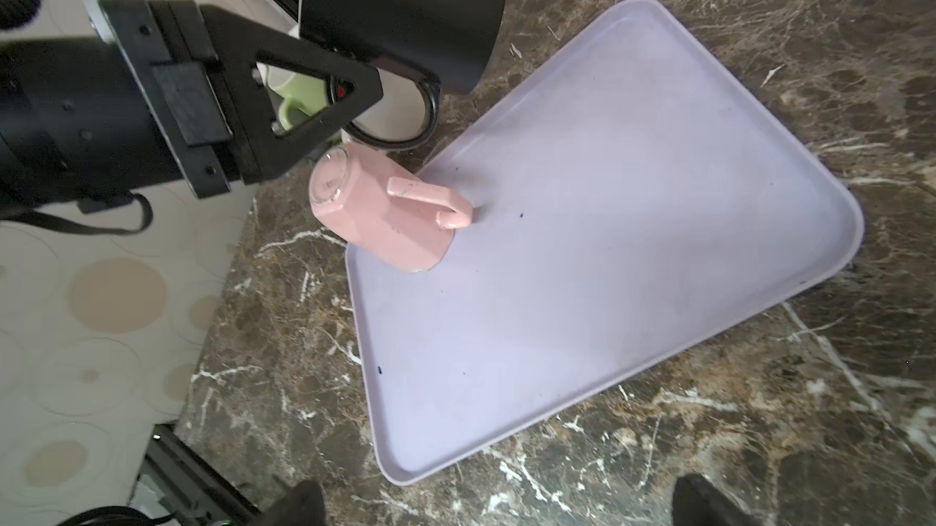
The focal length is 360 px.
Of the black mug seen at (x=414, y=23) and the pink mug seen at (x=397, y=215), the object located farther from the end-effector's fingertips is the pink mug.
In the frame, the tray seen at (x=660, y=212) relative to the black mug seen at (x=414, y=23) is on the right.
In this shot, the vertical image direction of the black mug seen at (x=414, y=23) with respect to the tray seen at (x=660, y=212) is up.
